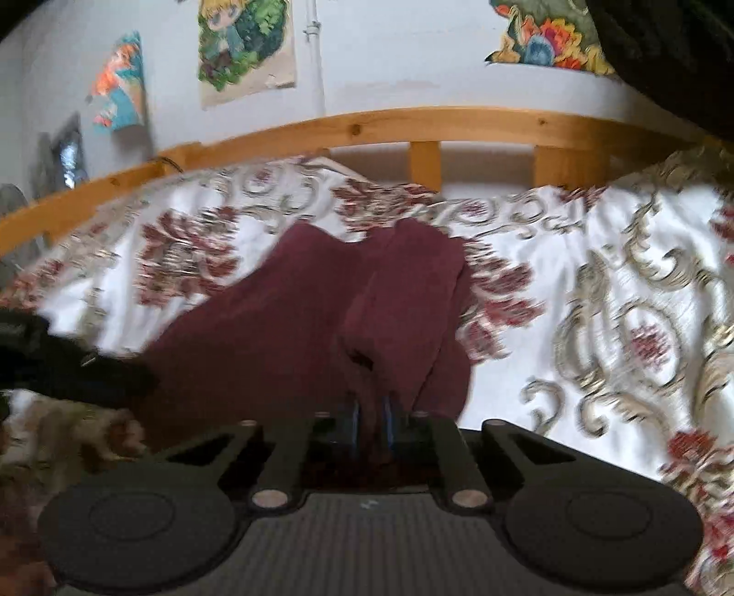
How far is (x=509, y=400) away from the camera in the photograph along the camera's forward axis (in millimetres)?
209

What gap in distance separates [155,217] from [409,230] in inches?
14.47

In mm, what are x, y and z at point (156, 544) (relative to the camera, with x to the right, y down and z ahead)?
(-34, 36, 37)

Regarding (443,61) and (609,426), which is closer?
(609,426)

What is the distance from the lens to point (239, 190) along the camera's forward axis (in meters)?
0.47

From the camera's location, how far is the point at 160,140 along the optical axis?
683 mm

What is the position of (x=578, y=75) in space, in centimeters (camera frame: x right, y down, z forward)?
(33.2, -39.2, 36.3)

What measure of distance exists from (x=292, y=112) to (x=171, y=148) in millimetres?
288

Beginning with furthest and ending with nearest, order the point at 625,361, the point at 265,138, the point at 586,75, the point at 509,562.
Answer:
the point at 265,138 → the point at 586,75 → the point at 625,361 → the point at 509,562

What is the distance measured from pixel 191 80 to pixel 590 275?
86.9 cm

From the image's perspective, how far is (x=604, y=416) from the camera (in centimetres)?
17.3

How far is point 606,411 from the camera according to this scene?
176 mm

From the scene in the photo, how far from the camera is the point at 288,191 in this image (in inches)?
19.27

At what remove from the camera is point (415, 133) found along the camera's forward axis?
0.46m

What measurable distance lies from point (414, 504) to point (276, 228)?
466 millimetres

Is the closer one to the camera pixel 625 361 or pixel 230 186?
pixel 625 361

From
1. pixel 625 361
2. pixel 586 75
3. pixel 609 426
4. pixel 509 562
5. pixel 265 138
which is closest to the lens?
pixel 509 562

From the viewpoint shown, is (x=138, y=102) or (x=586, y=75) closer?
(x=586, y=75)

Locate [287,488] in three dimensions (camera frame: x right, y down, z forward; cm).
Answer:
(-1.6, 3.2, 5.8)

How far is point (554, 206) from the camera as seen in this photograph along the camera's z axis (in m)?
0.37

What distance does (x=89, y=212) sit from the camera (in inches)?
18.15

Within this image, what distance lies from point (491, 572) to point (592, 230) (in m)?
0.36

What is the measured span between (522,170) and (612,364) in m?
0.36
